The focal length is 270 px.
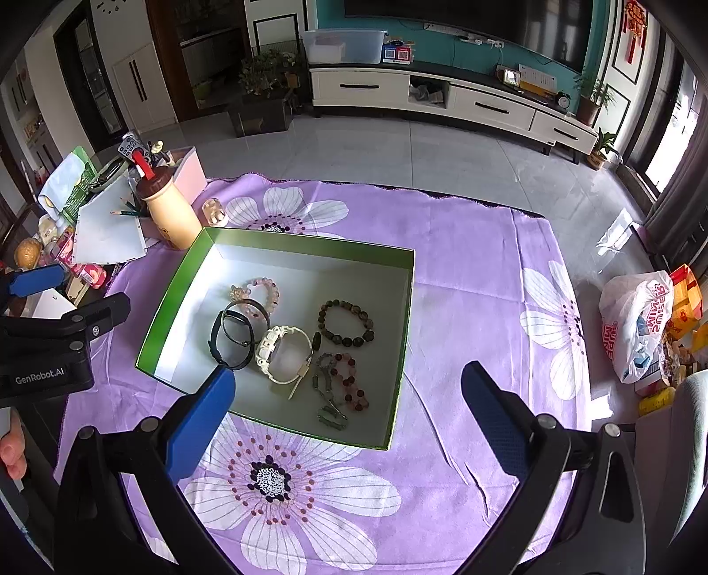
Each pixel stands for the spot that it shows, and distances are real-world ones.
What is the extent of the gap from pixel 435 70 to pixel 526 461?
1.84 m

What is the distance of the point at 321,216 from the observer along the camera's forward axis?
0.42m

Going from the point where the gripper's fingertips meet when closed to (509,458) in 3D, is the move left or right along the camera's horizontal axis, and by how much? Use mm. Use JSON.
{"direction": "right", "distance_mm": 50}

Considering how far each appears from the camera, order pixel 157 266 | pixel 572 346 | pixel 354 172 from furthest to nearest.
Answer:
pixel 354 172 → pixel 157 266 → pixel 572 346

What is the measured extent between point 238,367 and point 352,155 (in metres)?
1.30

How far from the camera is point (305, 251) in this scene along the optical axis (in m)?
0.33

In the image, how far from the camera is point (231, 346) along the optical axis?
31.3 cm

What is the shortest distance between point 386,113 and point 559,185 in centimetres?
121.6

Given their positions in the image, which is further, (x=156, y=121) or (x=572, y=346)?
(x=156, y=121)

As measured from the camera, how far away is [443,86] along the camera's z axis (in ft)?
4.22

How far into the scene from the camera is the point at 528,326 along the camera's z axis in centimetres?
31.5

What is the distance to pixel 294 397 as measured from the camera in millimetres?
281

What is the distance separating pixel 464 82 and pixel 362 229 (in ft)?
4.95

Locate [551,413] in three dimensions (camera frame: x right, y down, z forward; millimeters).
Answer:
(259, 161, 249)

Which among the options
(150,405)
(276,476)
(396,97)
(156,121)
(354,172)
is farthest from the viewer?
(156,121)

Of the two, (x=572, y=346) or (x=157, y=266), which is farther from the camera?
(x=157, y=266)

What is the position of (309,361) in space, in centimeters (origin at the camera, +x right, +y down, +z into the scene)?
(-4.4, 8.0, 28.5)

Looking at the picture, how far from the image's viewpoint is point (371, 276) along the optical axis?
1.139ft

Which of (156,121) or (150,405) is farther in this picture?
(156,121)

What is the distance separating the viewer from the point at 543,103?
3.571 feet

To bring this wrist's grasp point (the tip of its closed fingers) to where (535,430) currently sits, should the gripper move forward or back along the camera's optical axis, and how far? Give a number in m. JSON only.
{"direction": "back", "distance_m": 0.070}

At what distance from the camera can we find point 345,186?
1.539ft

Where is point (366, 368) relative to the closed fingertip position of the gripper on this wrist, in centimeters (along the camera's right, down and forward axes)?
(1.7, 5.4, 16.7)

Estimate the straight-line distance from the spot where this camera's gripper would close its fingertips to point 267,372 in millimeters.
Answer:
177

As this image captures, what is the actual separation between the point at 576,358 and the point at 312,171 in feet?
4.20

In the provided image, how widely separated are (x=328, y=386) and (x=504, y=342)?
0.744 ft

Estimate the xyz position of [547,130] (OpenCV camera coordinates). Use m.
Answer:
(1.341, -1.063, 1.244)
